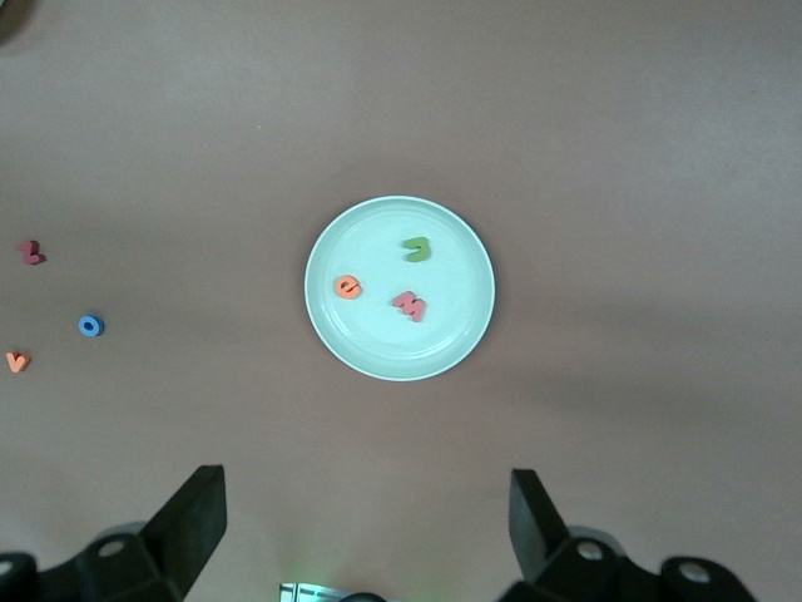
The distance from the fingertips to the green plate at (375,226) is 371 millimetres.
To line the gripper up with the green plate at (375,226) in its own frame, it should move 16 millimetres left and 99 millimetres up.
